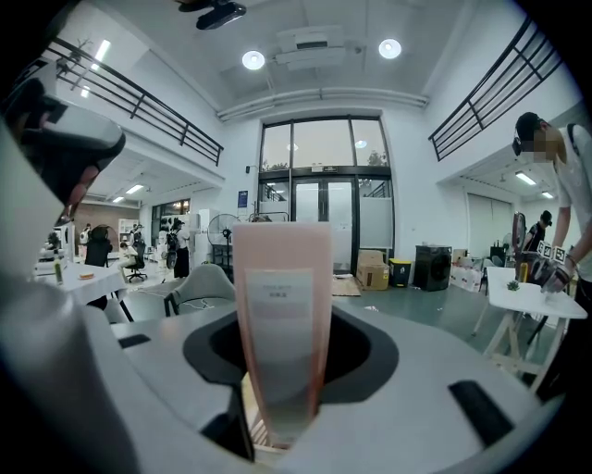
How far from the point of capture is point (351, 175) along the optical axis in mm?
3033

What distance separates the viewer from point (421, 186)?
2.44 metres

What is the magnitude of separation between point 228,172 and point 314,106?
9.718 feet

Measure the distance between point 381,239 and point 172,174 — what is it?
203.24 inches

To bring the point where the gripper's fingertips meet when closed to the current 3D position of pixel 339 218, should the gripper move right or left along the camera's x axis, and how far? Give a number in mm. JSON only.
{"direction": "right", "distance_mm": 1013}

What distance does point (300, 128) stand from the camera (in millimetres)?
3393

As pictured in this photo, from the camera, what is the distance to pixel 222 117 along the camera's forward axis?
317.6cm

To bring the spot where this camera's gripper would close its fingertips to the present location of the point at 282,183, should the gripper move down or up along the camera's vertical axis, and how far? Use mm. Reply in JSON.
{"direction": "up", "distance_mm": 1339}

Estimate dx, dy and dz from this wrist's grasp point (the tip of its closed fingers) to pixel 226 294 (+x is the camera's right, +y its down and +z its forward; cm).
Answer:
(-50.7, 40.2, 82.2)

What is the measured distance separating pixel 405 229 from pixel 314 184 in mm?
2322

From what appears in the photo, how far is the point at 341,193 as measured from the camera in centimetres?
309.2

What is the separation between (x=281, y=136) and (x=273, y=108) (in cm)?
86.3

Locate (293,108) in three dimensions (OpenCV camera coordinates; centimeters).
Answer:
(-4.2, -338.7, 303.2)

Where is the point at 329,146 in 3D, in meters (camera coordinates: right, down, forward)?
(0.887, -2.238, 3.195)

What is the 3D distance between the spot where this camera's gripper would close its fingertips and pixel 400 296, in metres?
2.62

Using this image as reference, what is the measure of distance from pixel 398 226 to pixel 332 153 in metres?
2.35

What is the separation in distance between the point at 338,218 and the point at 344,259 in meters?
0.95

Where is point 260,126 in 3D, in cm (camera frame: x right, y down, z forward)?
(-100.2, -309.1, 337.2)

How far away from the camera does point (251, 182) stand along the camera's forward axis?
3283mm

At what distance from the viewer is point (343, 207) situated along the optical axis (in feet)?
10.12

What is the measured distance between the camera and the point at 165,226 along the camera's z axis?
4.50 metres

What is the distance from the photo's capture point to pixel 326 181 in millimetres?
3179
